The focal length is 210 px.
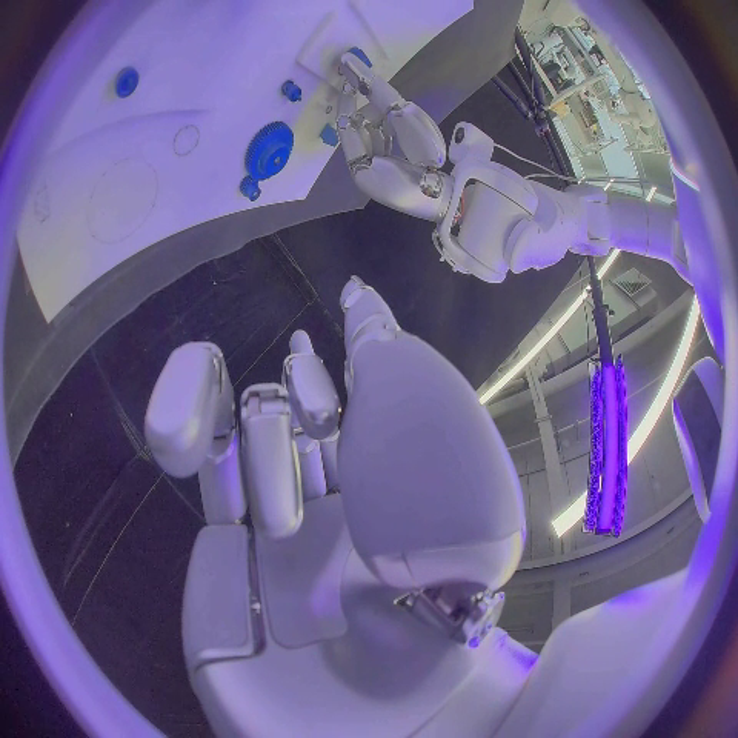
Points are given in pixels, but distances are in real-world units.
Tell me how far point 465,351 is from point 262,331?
1037mm

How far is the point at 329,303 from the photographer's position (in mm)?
955

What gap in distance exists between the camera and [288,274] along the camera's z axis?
86.1 cm

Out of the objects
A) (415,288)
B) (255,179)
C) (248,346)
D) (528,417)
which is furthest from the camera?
(528,417)

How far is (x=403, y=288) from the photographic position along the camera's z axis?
3.076ft

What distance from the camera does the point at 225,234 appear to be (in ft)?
0.750

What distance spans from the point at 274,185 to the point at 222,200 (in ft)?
0.283

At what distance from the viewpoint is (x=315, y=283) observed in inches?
35.82

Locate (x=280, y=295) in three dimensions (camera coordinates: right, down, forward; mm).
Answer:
(-349, -248, 826)

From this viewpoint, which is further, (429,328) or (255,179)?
(429,328)

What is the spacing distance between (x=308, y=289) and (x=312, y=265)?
93mm

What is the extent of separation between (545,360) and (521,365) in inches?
34.20

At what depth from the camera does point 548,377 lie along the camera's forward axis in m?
2.290

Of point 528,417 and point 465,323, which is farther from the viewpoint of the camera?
point 528,417

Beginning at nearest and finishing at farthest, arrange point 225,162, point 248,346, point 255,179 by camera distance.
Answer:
point 225,162, point 255,179, point 248,346

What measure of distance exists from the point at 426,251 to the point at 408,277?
13.0cm

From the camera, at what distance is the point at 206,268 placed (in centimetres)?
60.9

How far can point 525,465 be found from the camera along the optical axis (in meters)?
2.110

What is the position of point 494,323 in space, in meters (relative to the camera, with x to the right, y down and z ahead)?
(0.745, -0.203, 1.023)

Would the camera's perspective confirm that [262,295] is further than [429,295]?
No

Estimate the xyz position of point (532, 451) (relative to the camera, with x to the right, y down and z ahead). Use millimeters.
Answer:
(2201, 857, 2063)

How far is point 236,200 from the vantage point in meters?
0.196

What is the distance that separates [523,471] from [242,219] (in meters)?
3.208
